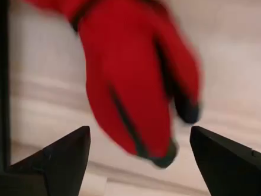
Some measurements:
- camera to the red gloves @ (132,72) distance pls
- Approx. 9.5 centimeters.
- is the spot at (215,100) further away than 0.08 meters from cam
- Yes.
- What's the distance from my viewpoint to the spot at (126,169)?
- Approx. 18.7 centimeters.
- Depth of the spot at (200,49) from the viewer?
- Approx. 15.1 centimeters.
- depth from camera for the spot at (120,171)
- Approx. 18.8 centimeters.
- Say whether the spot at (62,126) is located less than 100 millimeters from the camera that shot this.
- No.
